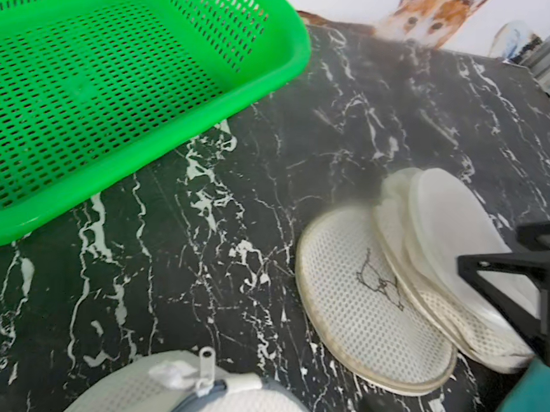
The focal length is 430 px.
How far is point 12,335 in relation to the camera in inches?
10.51

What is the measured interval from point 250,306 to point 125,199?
136mm

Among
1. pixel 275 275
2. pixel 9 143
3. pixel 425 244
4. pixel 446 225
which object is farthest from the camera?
pixel 446 225

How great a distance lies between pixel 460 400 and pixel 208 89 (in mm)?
360

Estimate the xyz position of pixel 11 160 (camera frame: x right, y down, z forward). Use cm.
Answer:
(-21.8, -3.5, 31.6)

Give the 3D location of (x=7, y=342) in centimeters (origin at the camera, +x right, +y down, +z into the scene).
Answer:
(-18.1, 8.8, 26.4)

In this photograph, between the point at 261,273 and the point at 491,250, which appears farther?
the point at 491,250

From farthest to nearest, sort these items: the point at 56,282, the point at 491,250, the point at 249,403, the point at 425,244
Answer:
the point at 491,250 → the point at 425,244 → the point at 56,282 → the point at 249,403

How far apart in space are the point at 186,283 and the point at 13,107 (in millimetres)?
211

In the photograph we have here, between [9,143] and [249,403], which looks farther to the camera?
[9,143]

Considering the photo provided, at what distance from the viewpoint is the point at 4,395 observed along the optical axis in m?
0.251

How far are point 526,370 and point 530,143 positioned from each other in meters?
0.342

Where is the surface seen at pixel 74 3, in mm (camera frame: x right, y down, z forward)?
(-218, -207, 418)

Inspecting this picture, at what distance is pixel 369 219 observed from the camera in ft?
1.509

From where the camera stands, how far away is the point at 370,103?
0.572 metres

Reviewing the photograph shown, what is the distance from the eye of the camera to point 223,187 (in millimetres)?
408

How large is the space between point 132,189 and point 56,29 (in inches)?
7.42

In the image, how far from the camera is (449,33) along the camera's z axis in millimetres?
740

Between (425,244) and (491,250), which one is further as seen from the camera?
(491,250)

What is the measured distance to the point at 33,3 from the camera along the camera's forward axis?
37.9cm

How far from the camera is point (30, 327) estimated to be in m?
0.275

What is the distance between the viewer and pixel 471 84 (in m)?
0.704

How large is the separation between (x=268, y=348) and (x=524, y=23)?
2.243ft
